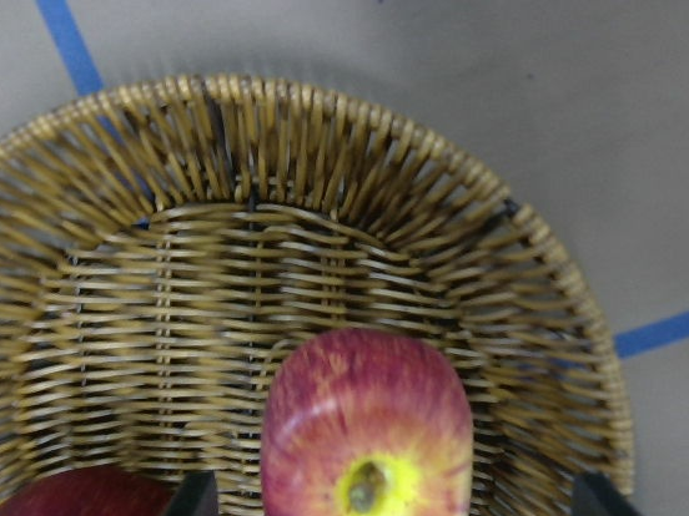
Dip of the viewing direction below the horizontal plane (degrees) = 80
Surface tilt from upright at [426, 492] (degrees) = 84
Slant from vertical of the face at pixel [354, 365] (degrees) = 33
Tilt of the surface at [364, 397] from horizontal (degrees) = 25
